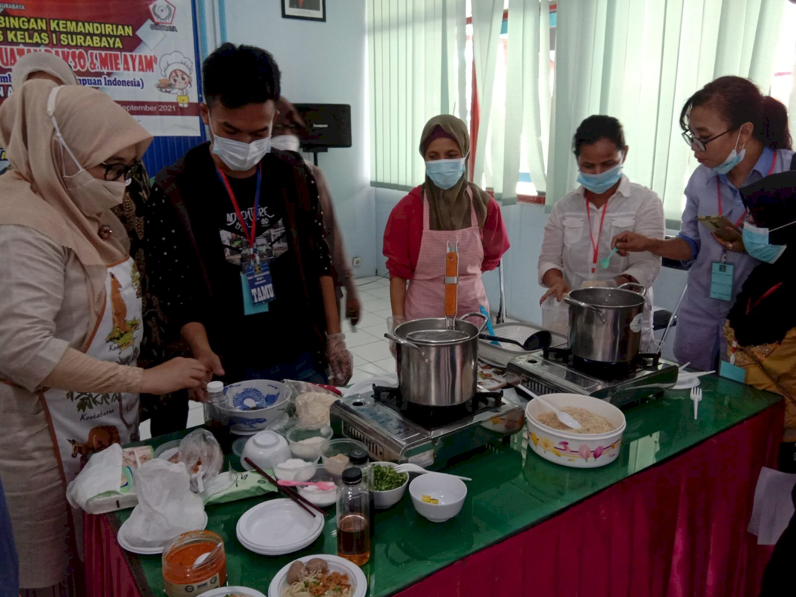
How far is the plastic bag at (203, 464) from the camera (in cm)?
128.2
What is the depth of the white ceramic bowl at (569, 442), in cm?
131.5
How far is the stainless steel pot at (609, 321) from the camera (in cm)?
157.0
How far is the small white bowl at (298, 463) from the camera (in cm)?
123.6
